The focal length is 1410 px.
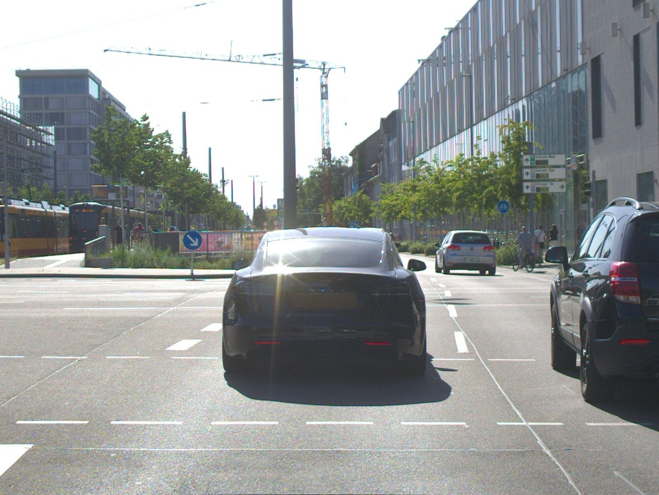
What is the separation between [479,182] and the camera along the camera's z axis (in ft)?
245

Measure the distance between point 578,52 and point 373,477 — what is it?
6402 cm

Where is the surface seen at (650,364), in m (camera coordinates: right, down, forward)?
(2.45, 0.89, 10.79)

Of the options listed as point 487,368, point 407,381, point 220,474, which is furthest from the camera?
point 487,368

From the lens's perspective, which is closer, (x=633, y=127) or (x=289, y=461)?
(x=289, y=461)

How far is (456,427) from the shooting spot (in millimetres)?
10552

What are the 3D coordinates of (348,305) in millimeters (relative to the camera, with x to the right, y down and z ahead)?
(166, 508, 12615)

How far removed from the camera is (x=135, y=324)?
20.8 m

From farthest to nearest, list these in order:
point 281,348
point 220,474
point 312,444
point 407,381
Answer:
1. point 407,381
2. point 281,348
3. point 312,444
4. point 220,474

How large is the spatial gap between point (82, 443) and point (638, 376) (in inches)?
170

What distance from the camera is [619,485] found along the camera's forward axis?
8226mm

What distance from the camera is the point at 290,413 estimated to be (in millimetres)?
11139

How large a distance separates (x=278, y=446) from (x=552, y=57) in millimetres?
69898

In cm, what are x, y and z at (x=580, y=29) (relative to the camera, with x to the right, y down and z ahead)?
(1239, -1066, 6978)

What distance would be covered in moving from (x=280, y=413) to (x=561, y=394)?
9.34 feet

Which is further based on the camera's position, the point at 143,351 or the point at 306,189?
the point at 306,189

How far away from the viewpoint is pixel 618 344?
11.2m

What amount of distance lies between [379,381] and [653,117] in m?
44.4

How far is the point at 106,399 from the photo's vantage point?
39.3 ft

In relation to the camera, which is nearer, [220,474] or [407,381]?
[220,474]

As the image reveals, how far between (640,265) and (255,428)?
3212mm

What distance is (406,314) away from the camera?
12.7 metres

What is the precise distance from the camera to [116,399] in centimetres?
1195
